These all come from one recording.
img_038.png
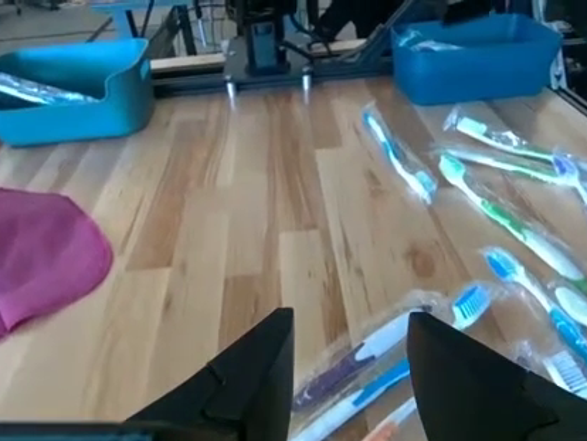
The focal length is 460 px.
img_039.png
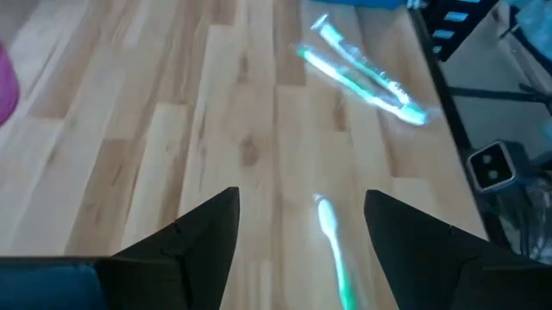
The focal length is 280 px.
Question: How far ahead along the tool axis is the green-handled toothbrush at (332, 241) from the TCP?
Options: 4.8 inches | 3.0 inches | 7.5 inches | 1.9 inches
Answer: 4.8 inches

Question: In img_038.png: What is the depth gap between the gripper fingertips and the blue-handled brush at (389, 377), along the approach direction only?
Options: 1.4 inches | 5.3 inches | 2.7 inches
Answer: 5.3 inches

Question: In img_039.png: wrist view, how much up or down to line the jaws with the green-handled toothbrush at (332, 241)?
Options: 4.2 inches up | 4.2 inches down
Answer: 4.2 inches down

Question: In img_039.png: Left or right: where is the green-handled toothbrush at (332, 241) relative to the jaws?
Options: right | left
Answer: right

